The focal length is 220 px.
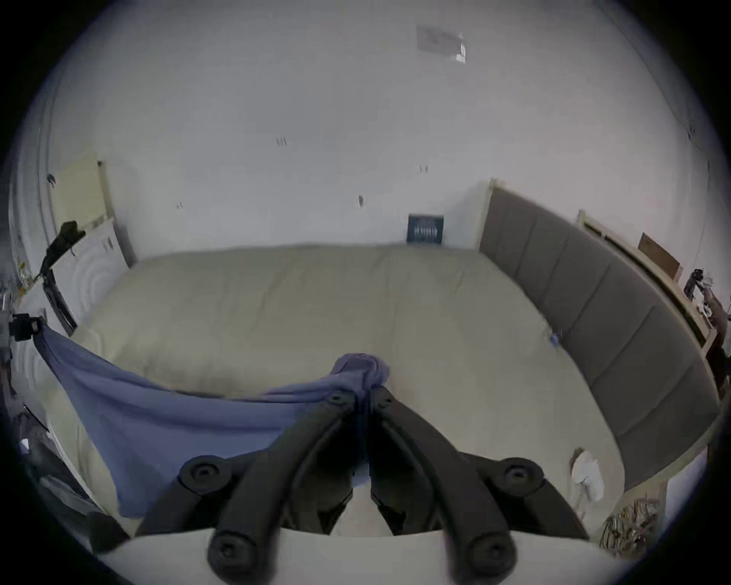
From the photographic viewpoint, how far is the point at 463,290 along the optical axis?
690mm

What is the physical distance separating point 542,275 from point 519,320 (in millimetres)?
162

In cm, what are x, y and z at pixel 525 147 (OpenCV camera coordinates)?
(79.9, -72.3, 71.8)

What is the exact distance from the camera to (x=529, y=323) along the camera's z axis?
519 mm

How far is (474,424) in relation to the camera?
0.33 m

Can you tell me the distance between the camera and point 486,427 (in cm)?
32.4

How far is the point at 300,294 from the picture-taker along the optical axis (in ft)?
2.18

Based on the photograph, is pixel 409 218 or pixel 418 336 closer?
pixel 418 336

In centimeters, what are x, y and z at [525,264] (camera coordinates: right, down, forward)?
(54.5, -9.9, 60.6)

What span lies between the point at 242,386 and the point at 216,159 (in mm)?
972

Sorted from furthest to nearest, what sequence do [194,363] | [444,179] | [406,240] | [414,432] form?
[406,240] > [444,179] > [194,363] > [414,432]

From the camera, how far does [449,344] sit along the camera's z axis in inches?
19.61

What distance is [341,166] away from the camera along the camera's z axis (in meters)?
0.80

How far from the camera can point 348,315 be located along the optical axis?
23.24 inches

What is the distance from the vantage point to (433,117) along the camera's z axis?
68.1cm

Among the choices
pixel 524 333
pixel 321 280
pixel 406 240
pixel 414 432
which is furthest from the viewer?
pixel 406 240

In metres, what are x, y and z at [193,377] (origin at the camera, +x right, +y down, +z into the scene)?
(-0.405, 0.198, 0.379)

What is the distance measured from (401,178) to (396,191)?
0.06m

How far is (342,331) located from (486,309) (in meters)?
0.44

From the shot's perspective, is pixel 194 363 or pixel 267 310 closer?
pixel 194 363

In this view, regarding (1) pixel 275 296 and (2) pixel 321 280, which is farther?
(2) pixel 321 280

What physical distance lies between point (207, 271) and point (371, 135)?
906 millimetres

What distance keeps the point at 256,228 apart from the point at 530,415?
3.923 feet
